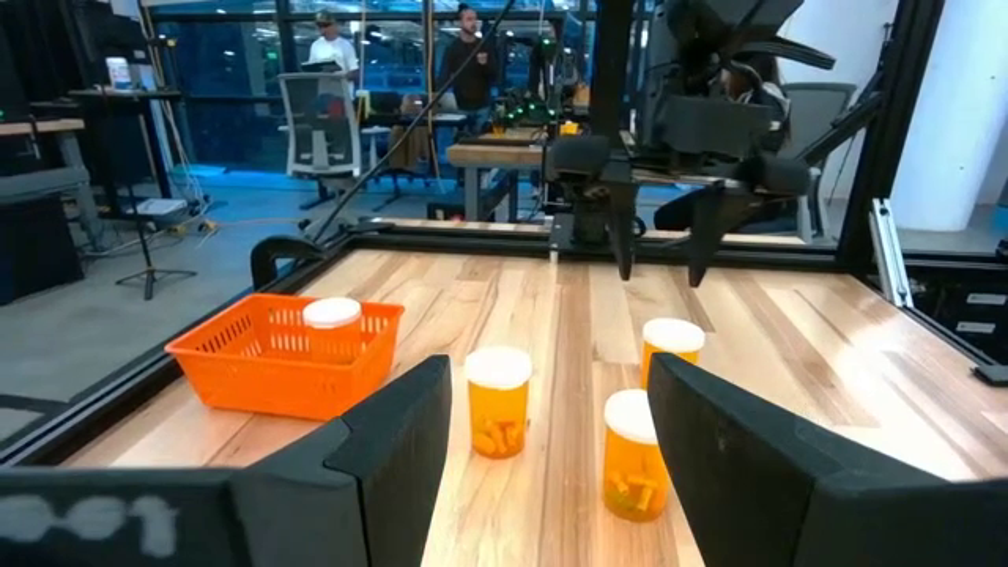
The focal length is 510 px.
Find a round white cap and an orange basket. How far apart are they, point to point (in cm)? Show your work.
Round white cap: pixel (334, 312), depth ≈ 41.4 cm
Orange basket: pixel (246, 344), depth ≈ 45.1 cm
Offset in the image plane ≈ 9.6 cm
Depth offset = 45.1 - 41.4 = 3.7 cm
Straight-line distance = √(offset in the image plane² + depth offset²) = √(9.6² + 3.7²) = 10.3 cm
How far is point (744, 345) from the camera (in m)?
0.512
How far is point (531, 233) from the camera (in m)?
0.799
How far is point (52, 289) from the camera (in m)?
2.743
